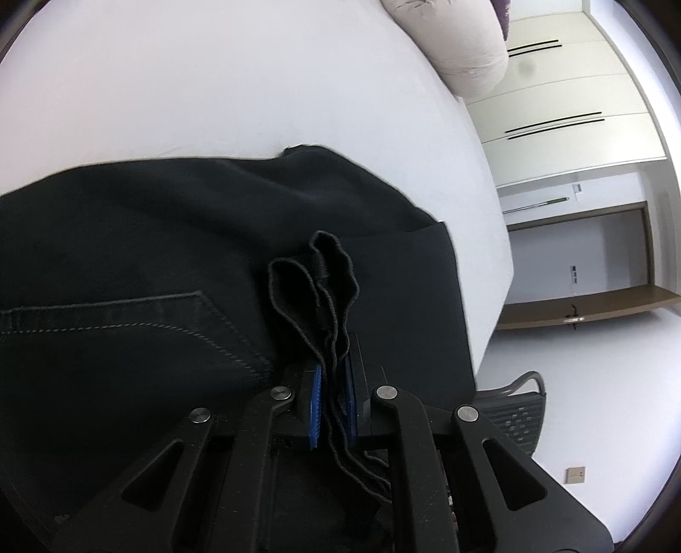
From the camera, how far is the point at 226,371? approximately 10.8 cm
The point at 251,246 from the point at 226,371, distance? approximately 6.3 cm
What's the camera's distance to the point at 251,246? approximately 12.8 cm
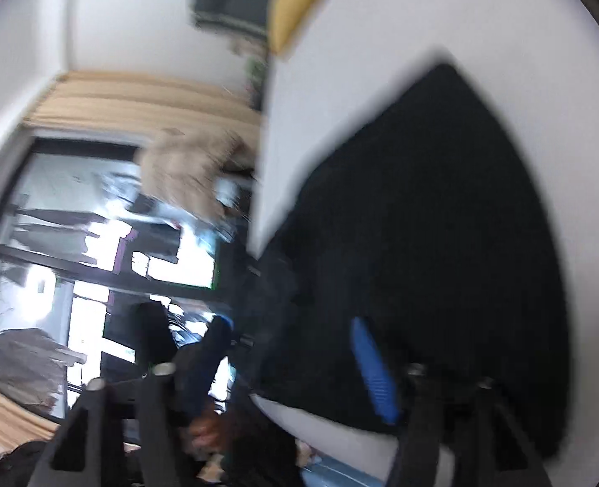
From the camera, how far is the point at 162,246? approximately 231.5 cm
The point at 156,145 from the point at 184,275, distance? approximately 170.8 cm
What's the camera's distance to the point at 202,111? approximately 153.9 cm
